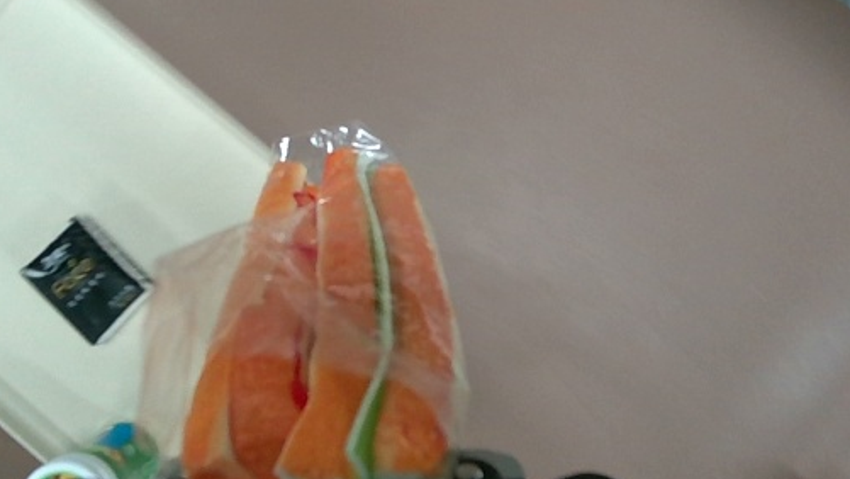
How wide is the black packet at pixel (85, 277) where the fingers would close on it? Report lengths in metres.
about 0.073 metres
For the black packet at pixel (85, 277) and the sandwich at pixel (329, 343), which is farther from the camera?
the black packet
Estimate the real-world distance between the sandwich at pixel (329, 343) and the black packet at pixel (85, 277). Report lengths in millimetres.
about 369 millimetres
